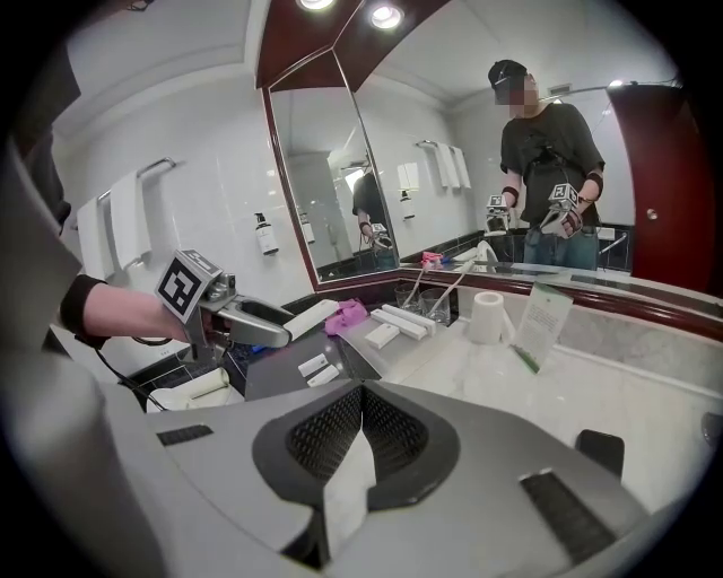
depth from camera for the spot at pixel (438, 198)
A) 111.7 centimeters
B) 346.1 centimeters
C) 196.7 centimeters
A
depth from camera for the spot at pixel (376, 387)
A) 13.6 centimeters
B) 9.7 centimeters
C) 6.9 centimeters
B
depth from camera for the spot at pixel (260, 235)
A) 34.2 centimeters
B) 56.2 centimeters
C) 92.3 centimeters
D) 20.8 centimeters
B
